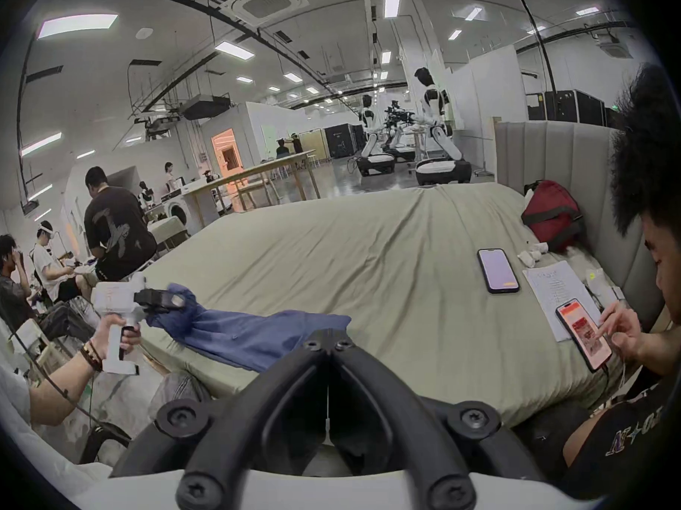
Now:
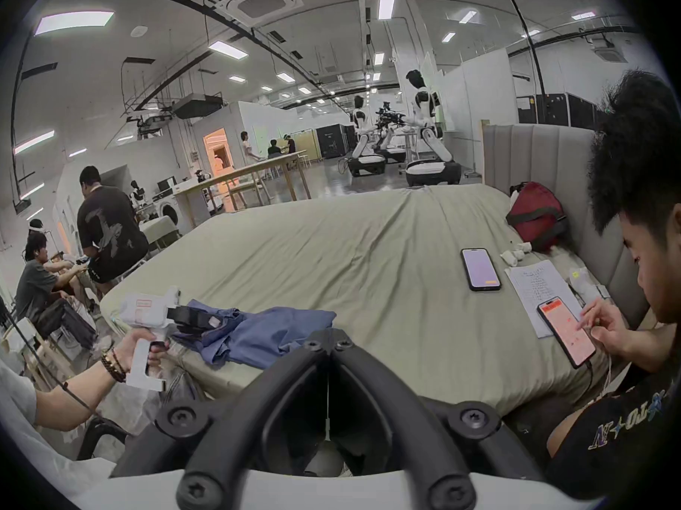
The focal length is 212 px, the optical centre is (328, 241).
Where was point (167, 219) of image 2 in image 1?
[176, 219]
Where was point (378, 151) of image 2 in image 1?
[388, 150]
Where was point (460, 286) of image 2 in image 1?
[478, 288]
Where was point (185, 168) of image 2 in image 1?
[194, 169]
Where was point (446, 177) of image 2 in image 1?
[457, 176]
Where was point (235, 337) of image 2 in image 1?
[243, 342]
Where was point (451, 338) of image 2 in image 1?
[470, 343]
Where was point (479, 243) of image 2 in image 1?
[495, 243]
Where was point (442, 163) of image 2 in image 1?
[452, 162]
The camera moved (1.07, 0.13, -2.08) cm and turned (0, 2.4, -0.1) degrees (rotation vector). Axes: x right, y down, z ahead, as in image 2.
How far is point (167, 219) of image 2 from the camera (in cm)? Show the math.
Match in image 1: (176, 219)
Lens distortion: too large to triangulate
Depth ≈ 192.5 cm
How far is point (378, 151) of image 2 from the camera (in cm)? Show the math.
Match in image 1: (388, 150)
Lens distortion: too large to triangulate
Depth ≈ 437.5 cm
